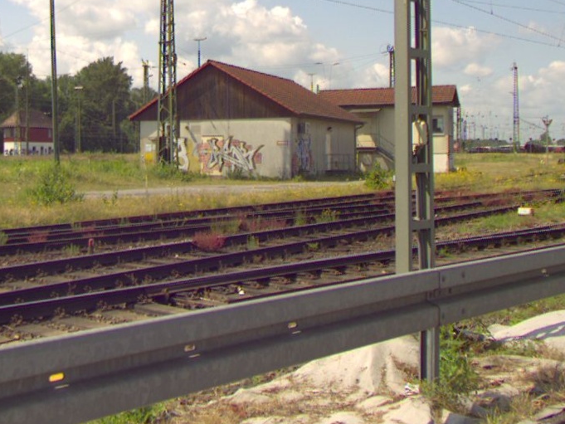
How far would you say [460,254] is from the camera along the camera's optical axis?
589 inches

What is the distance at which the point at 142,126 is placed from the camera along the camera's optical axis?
157 feet

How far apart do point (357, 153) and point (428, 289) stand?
158ft

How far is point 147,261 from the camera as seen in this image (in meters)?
13.3

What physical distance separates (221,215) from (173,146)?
2369 centimetres

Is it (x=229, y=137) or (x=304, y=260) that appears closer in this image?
(x=304, y=260)

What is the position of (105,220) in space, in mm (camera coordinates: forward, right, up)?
(19050, -4096, -217)

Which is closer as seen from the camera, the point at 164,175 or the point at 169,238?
the point at 169,238

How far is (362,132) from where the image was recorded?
6404cm

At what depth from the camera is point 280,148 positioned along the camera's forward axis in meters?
45.6

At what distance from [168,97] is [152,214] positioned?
90.8ft

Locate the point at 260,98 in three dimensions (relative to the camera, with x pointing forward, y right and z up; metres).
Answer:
(45.64, -1.20, 5.96)

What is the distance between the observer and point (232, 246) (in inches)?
610

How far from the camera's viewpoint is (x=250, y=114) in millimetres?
45841

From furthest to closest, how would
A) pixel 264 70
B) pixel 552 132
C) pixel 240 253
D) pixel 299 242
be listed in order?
pixel 552 132, pixel 264 70, pixel 299 242, pixel 240 253

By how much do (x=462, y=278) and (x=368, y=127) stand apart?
2053 inches

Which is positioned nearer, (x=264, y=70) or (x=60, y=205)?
(x=60, y=205)

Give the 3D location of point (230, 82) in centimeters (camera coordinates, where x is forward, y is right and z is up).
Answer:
(4612, -287, 690)

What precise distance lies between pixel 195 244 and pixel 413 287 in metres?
4.74

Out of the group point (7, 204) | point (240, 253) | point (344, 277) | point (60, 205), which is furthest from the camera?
point (60, 205)

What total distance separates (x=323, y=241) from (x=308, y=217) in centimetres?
474

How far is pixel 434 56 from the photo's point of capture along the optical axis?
6.37 meters

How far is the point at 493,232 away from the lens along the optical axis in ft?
59.9
